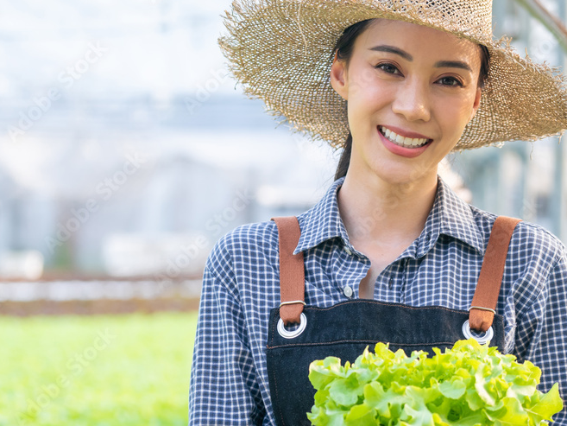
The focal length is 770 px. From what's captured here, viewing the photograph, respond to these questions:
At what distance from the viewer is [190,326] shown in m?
10.8

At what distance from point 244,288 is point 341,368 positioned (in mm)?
398

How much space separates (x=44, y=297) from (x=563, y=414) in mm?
12102

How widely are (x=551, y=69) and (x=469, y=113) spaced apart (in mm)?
252

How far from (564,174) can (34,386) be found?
4347mm

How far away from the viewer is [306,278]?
4.71 ft

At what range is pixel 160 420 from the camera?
16.7ft

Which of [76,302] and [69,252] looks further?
[69,252]

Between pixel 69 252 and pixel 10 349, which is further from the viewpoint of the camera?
pixel 69 252

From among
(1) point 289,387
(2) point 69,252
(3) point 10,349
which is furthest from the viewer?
(2) point 69,252

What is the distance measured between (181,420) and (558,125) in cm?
398

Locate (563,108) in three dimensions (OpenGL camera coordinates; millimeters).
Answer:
(591, 220, -1636)

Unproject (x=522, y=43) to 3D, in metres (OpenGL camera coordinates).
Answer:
(1.94, 1.37, -6.31)

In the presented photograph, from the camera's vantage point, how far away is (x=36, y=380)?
6444 millimetres

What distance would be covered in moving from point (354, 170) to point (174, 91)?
16.1 m

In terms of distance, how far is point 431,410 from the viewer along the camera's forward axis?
38.7 inches

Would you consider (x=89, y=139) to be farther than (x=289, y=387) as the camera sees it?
Yes

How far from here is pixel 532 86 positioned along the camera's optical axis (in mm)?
1607

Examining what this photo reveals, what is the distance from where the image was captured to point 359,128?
4.69 feet

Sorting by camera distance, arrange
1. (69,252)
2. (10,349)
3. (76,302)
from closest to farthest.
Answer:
1. (10,349)
2. (76,302)
3. (69,252)

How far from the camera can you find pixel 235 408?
134cm

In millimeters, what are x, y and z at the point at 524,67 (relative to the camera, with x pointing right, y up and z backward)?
(481, 289, -1550)

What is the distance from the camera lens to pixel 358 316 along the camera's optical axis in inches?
52.6
